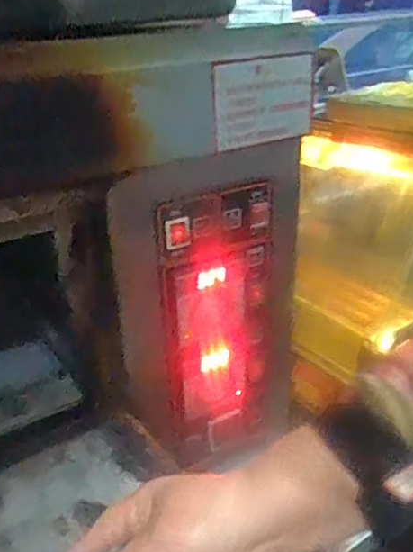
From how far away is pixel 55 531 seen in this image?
1.577 feet

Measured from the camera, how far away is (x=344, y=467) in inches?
12.17

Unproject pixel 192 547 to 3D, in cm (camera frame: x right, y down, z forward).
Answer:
(-0.8, 15.4, 30.2)

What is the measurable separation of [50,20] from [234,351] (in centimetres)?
41.1

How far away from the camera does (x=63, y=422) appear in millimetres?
621

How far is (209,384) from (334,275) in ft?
1.492

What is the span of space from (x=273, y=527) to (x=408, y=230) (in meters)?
0.722

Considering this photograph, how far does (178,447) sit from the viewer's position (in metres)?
0.712

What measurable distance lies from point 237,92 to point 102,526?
41.7 centimetres

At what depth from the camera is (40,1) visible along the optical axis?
0.433 m

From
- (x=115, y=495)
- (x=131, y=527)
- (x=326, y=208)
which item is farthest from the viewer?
(x=326, y=208)

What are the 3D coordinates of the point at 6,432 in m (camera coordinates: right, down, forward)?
(-0.228, 0.178, 0.611)

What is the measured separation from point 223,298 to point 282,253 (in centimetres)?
9.8

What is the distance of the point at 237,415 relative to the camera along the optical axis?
0.726 meters

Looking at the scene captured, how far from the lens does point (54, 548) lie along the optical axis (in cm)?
46.4

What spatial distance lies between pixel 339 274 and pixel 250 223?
0.468m

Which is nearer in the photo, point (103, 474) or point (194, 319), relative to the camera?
point (103, 474)

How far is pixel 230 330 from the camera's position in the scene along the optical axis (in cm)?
65.7

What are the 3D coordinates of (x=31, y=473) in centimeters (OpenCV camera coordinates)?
(-17.9, 20.2, 55.0)

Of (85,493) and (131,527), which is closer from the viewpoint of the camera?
(131,527)

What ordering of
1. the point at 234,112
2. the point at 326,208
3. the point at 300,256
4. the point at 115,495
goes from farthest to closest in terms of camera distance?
the point at 300,256
the point at 326,208
the point at 234,112
the point at 115,495

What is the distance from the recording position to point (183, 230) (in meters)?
0.573

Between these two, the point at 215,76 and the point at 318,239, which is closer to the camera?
the point at 215,76
